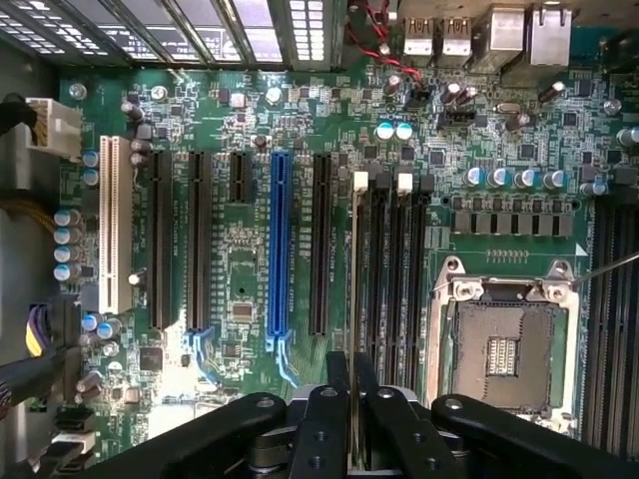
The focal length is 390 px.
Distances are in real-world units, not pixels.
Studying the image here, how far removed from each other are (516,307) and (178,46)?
0.207 metres

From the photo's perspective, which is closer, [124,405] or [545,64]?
[545,64]

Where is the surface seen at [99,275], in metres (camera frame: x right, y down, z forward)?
(-0.113, 0.016, 0.202)

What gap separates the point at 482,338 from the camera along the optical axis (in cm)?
20.1

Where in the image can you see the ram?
[354,300]

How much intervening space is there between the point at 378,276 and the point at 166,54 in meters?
0.149

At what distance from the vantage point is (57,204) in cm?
20.0

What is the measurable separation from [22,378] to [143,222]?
87mm

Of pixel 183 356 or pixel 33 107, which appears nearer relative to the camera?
pixel 33 107

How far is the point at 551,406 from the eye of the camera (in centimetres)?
20.2

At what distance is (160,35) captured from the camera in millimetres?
167

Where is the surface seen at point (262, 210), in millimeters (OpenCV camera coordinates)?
(-29, -17, 201)

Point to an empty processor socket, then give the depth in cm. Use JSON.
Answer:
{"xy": [499, 344], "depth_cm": 20.1}

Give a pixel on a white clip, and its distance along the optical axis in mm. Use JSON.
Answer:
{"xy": [361, 180], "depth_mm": 182}

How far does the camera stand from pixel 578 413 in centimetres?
20.3

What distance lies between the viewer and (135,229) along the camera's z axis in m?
0.201

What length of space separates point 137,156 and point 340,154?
9.9cm

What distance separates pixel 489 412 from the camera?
9.6 centimetres

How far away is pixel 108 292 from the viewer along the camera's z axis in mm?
188
